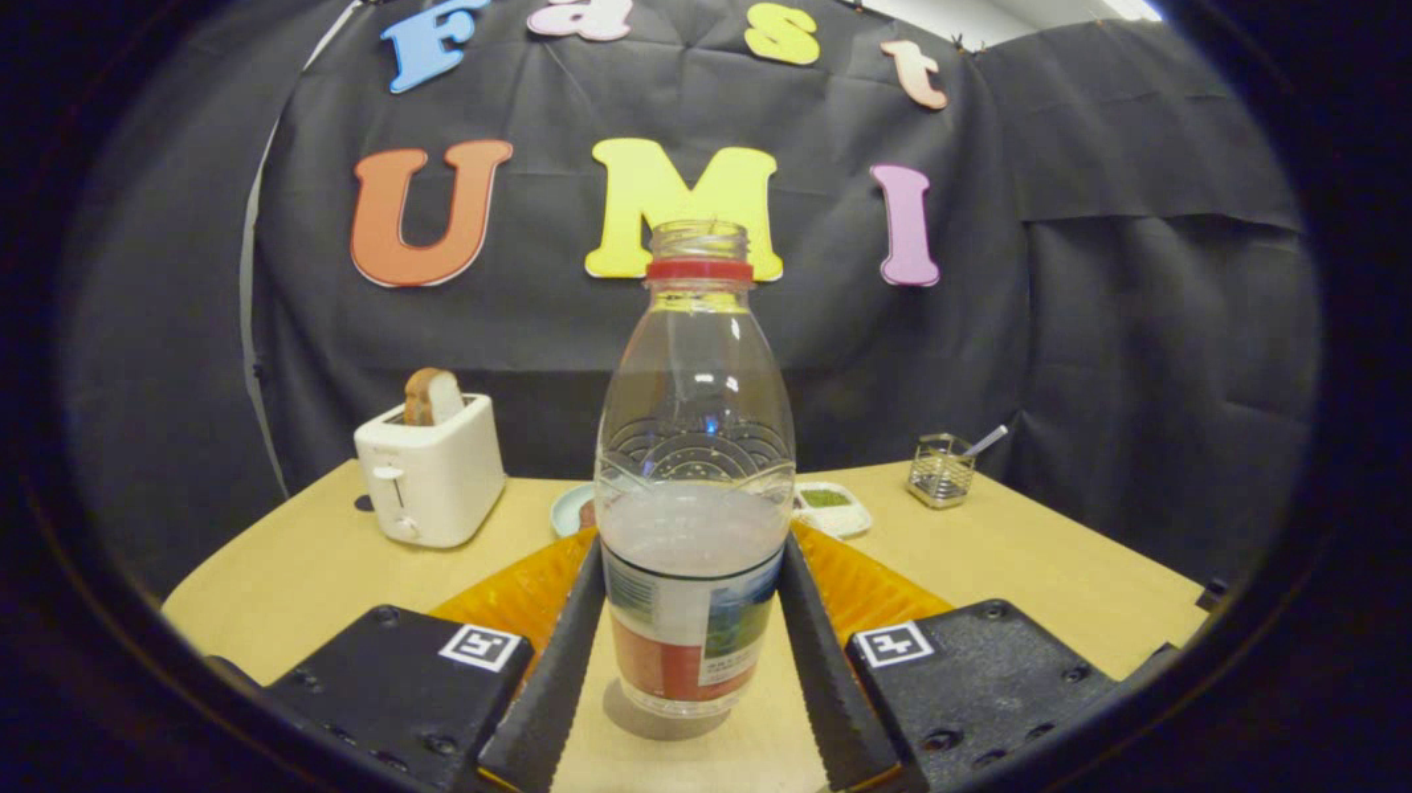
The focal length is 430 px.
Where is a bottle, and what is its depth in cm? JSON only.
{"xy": [696, 422], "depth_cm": 9.7}
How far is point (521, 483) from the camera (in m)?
0.599
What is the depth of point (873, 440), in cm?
81.1
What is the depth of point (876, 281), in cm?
77.5
